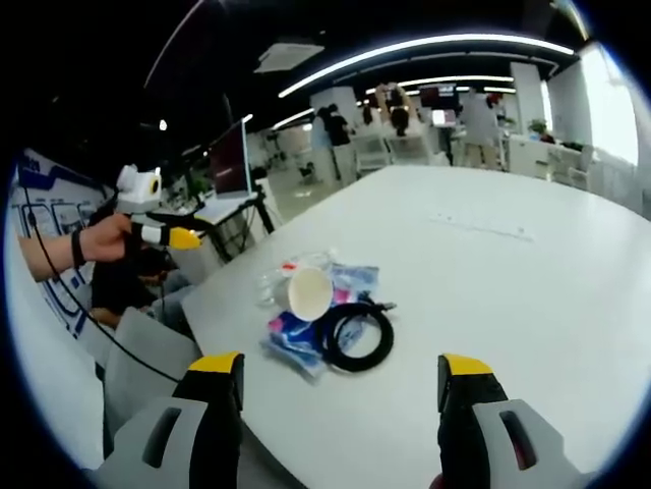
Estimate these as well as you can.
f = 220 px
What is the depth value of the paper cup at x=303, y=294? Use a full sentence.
Looking through the camera, the paper cup at x=303, y=294 is about 28.0 cm away.
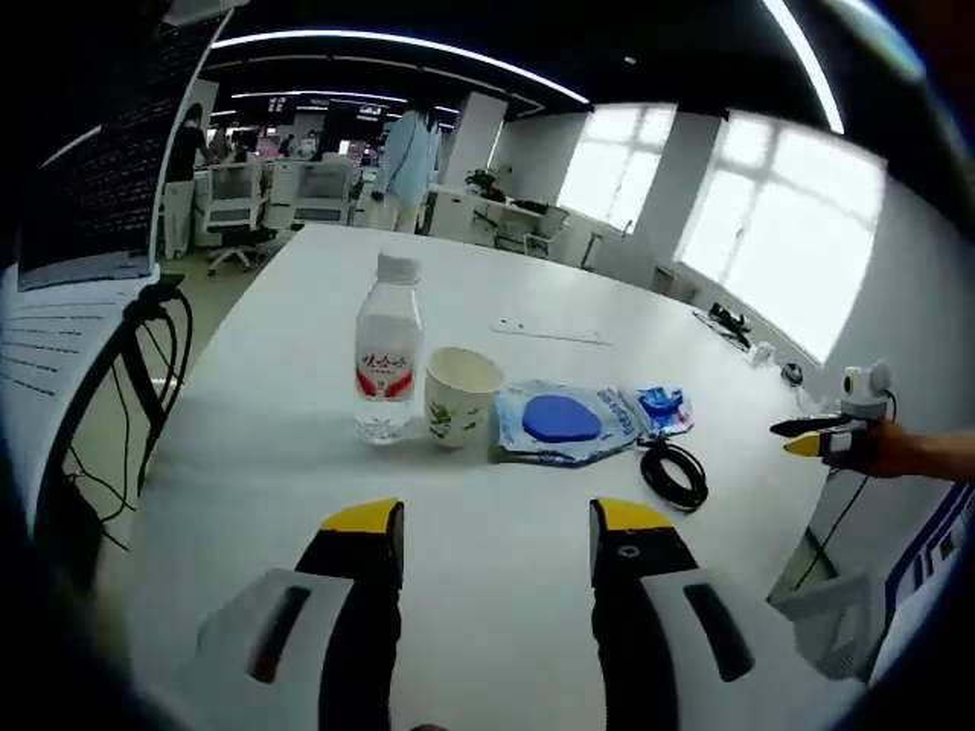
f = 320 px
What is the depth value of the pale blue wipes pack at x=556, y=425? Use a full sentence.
Looking through the camera, the pale blue wipes pack at x=556, y=425 is about 36.6 cm away.
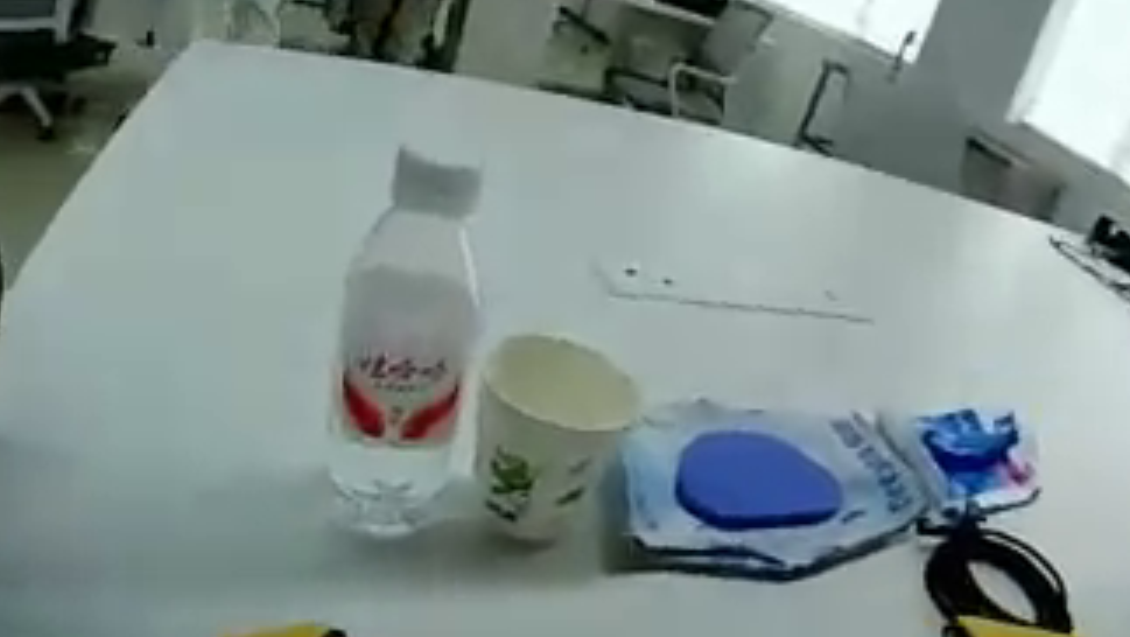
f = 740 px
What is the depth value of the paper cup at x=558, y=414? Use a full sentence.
Looking through the camera, the paper cup at x=558, y=414 is about 31.6 cm away.
